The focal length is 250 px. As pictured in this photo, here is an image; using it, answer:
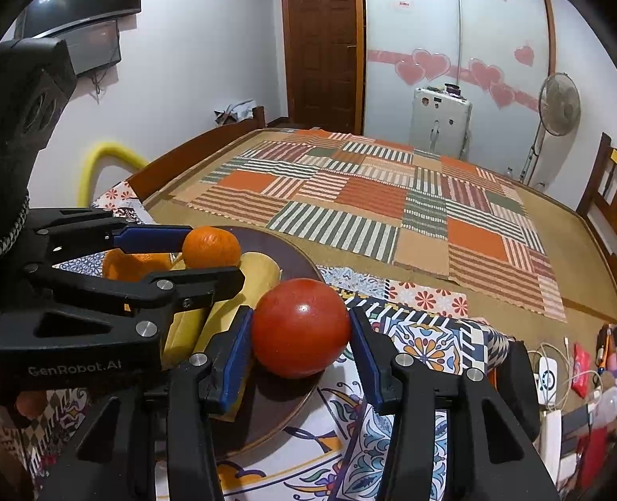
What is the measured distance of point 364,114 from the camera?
5.555ft

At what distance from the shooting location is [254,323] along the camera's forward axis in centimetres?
10.4

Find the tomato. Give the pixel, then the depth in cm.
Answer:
[300, 332], 9.5 cm

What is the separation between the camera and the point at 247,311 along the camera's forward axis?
110 mm

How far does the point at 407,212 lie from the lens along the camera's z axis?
1.962 feet

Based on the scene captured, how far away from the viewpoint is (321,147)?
946 mm

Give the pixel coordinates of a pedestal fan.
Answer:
[558,110]

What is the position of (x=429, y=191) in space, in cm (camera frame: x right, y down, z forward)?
(37.9, -18.6, 68.8)

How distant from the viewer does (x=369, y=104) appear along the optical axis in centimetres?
162.4

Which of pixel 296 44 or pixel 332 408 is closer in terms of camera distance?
pixel 332 408

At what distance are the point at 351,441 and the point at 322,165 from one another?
2.637 ft

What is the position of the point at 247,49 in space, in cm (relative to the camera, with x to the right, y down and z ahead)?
(-52.3, -181.6, 161.3)

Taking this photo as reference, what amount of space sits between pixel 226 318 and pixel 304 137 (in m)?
1.074

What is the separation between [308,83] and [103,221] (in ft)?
8.904

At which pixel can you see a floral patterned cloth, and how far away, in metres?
(420,339), 0.156 metres

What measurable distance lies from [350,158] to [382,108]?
3.751ft

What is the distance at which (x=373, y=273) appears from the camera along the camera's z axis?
451mm

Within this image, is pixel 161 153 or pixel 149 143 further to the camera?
pixel 161 153

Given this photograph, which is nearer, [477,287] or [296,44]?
[477,287]

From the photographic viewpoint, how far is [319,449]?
0.345 feet
